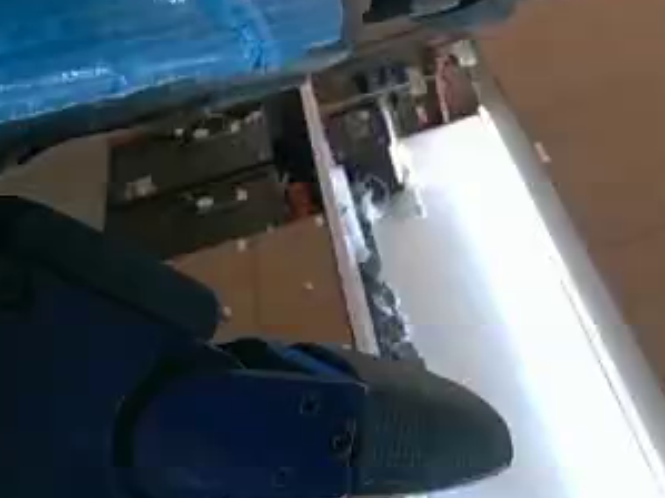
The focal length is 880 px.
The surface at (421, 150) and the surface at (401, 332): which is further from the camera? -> surface at (421, 150)
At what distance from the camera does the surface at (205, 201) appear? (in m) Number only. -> 3.23
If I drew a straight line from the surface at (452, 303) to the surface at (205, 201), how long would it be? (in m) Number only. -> 0.98
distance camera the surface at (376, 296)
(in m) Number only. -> 2.99
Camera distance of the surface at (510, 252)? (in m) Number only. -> 3.04
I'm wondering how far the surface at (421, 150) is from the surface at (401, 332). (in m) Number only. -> 1.03
